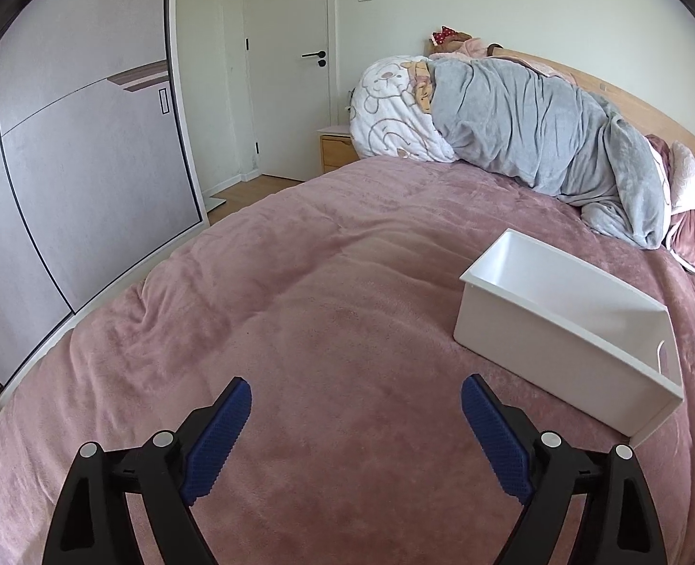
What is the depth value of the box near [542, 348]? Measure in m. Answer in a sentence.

The box near [542, 348] lies at roughly 0.246 metres from the camera.

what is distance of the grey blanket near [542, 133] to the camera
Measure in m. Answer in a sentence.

From the lens, the grey blanket near [542, 133] is about 0.654 metres away.

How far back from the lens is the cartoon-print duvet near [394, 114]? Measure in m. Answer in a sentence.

Seen from the camera, the cartoon-print duvet near [394, 114] lies at a depth of 0.782 metres.

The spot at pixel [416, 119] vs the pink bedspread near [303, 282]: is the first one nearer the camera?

no

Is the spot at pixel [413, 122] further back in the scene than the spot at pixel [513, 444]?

yes

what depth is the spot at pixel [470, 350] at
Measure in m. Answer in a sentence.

The distance between the lens and the spot at pixel [470, 350] is 0.326 metres.

